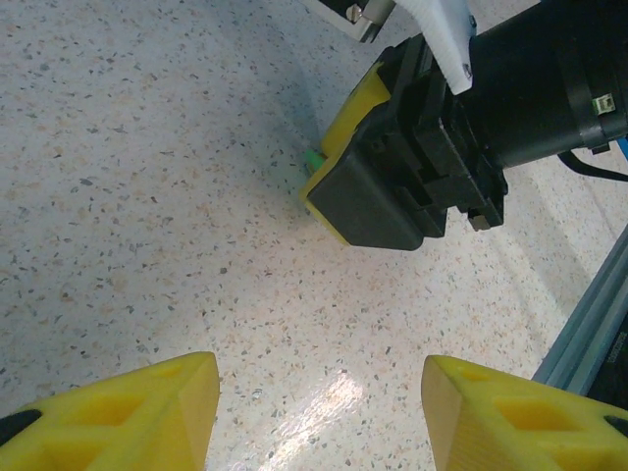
Prompt: How much distance separates the camera from point (224,251) in millimeters?
Response: 195 mm

Prompt: If I'm looking through this camera, how far away is point (89,247) in millimeters?
Response: 166 mm

Prompt: how far away is point (482,53) from the camera in this shot
Give it in millimeters.
Response: 141 mm

Prompt: What's the depth of point (31,242) in this frame in millimeters?
Response: 156 mm

Prompt: What distance separates point (102,235) from the camera in millimeters?
Response: 170 mm

Prompt: Identify whichever of point (547,183) and point (90,252) lies farther from the camera.
Response: point (547,183)

Prompt: How far apart, point to point, are point (547,183) and point (224,251) in millimeters?
Response: 336 mm

